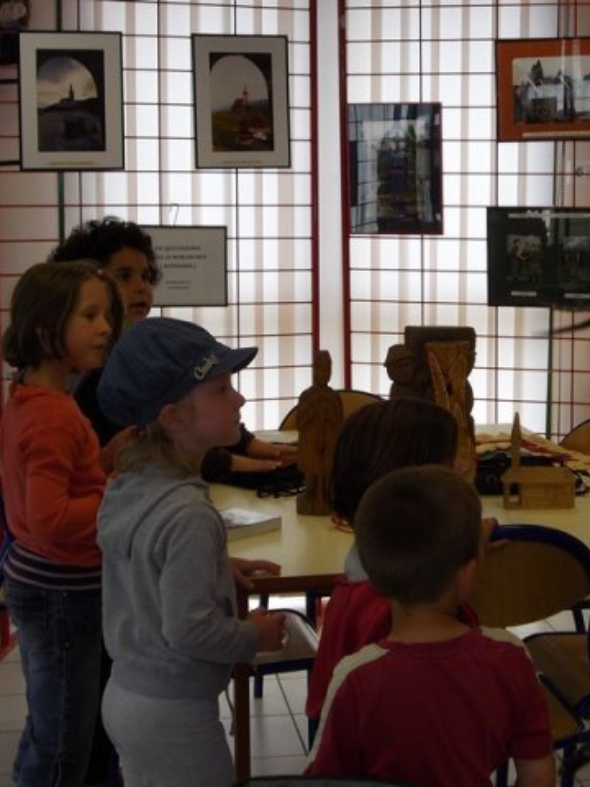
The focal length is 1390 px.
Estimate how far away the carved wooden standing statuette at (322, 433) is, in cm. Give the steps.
Edge pixels: (320, 350), (319, 516)
Real size ≈ 36.4 cm
Size in pixels = √((320 − 319)² + (516 − 350)²) = 166 px
Distance from the camera = focal length × real size / size in pixels = 1390 × 36.4 / 166 = 304.8 cm
